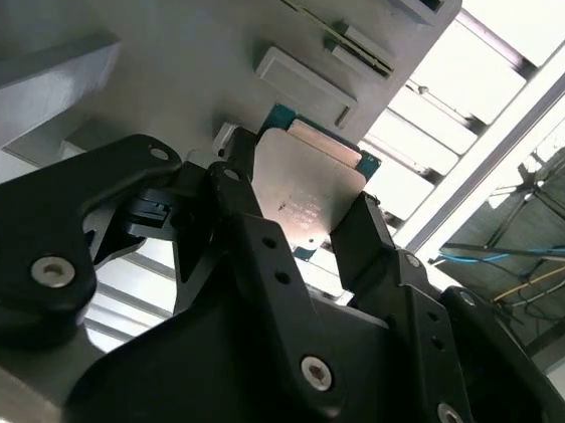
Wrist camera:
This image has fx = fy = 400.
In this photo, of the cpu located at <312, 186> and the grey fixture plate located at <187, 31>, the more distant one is the grey fixture plate.
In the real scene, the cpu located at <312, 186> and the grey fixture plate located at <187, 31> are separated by 12.1 centimeters, point to point.
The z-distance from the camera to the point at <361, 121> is 23.0 centimeters.
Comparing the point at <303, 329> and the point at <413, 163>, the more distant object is the point at <413, 163>.
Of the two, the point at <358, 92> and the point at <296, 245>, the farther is the point at <358, 92>.
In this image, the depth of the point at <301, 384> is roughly 6.0 centimeters.
